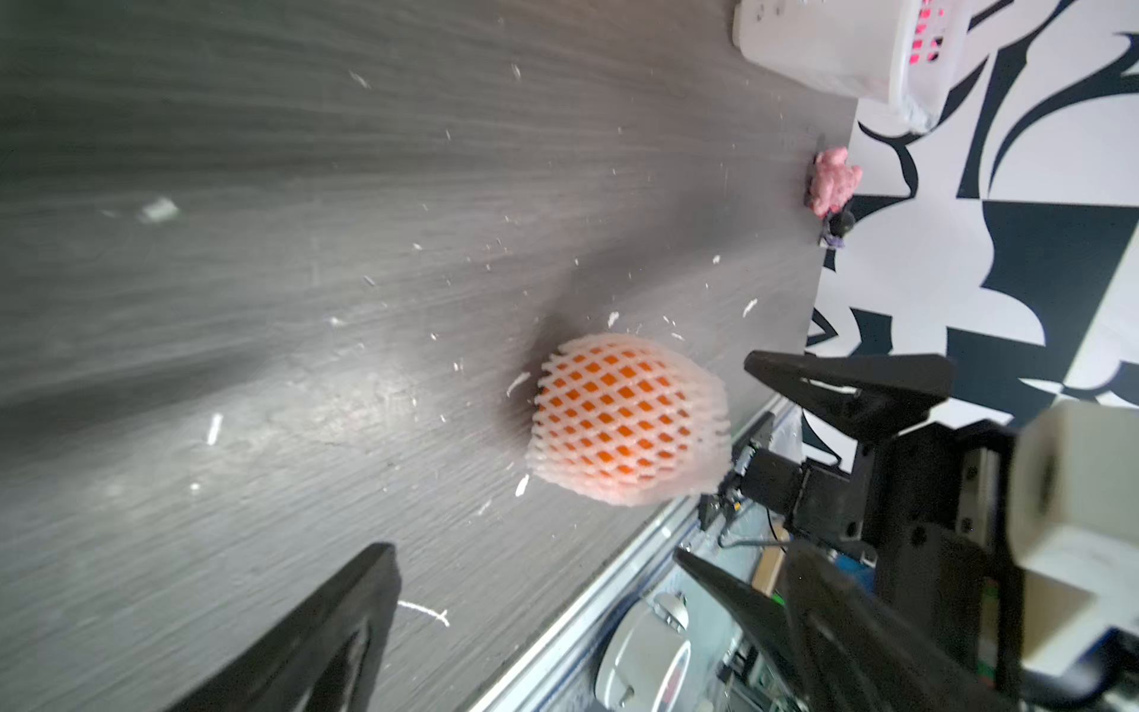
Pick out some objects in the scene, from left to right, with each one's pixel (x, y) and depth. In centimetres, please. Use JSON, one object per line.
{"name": "orange in foam net", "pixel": [620, 419], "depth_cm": 17.5}
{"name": "pink toy", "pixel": [833, 183], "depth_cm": 44.5}
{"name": "white plastic basket", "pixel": [903, 56], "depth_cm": 18.6}

